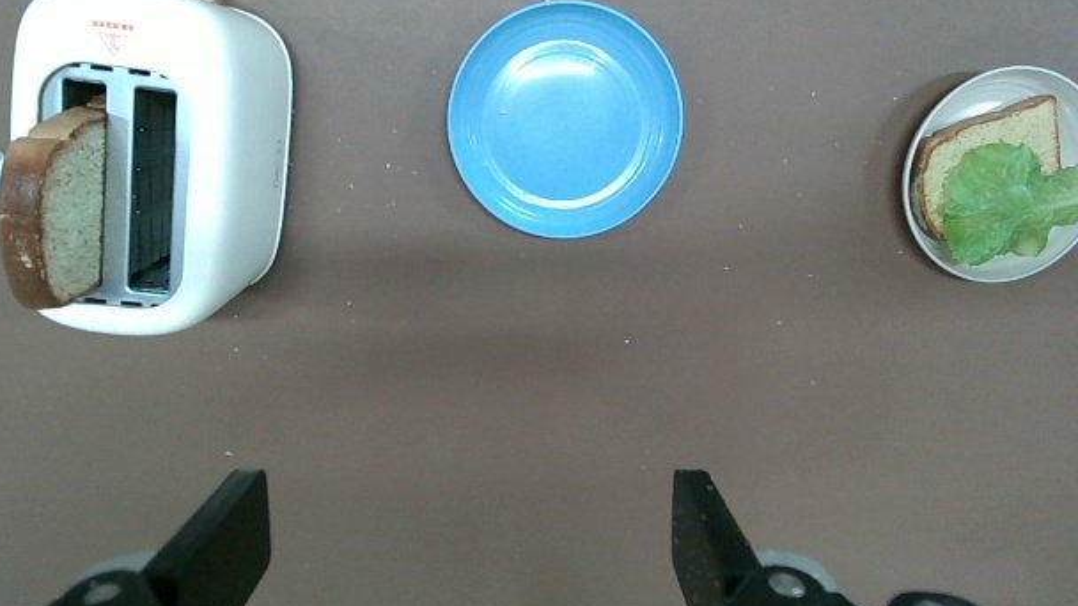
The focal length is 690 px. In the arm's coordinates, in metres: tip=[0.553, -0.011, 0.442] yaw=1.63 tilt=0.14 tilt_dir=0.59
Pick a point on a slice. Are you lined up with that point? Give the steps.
Slice: pixel (52, 190)
Where the gripper would land: (469, 193)
Error right in the picture ≈ -0.221 m
Error up in the picture ≈ 0.044 m
Picture right, in the arm's axes = (cos(yaw), sin(yaw)) = (cos(1.63), sin(1.63)) = (-0.059, 0.998)
Picture up, in the arm's axes = (-sin(yaw), cos(yaw)) = (-0.998, -0.059)
Move = error right × picture right + error up × picture up = -0.221 × (-0.059, 0.998) + 0.044 × (-0.998, -0.059) = (-0.031, -0.223) m
Goal = tip + move = (0.553, -0.011) + (-0.031, -0.223) = (0.522, -0.234) m
Distance to move = √((-0.031)² + (-0.223)²) = 0.225 m
Lined up (within 0.02 m)? 0.225 ≥ 0.02, so no
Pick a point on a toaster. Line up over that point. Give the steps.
Toaster: pixel (194, 77)
Where the gripper would land: (469, 193)
Error right in the picture ≈ -0.163 m
Error up in the picture ≈ 0.103 m
Picture right, in the arm's axes = (cos(yaw), sin(yaw)) = (cos(1.63), sin(1.63)) = (-0.059, 0.998)
Picture up, in the arm's axes = (-sin(yaw), cos(yaw)) = (-0.998, -0.059)
Move = error right × picture right + error up × picture up = -0.163 × (-0.059, 0.998) + 0.103 × (-0.998, -0.059) = (-0.093, -0.169) m
Goal = tip + move = (0.553, -0.011) + (-0.093, -0.169) = (0.460, -0.180) m
Distance to move = √((-0.093)² + (-0.169)²) = 0.193 m
Lined up before the move (within 0.02 m)? 0.193 ≥ 0.02, so no
